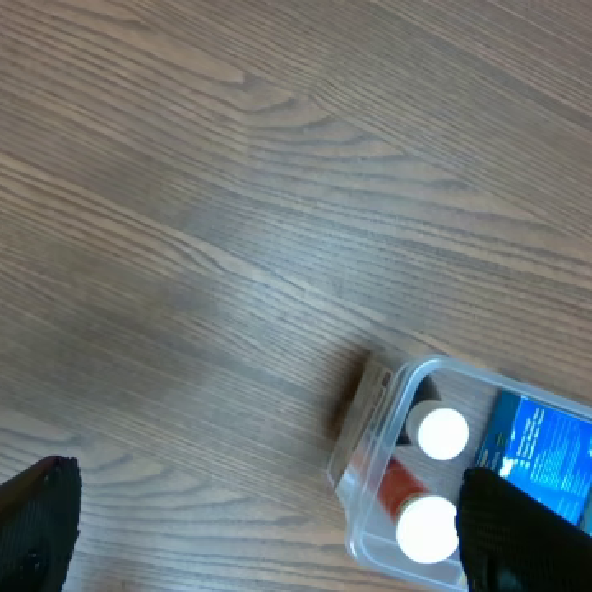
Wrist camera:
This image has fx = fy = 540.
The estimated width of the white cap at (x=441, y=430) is three centimetres.
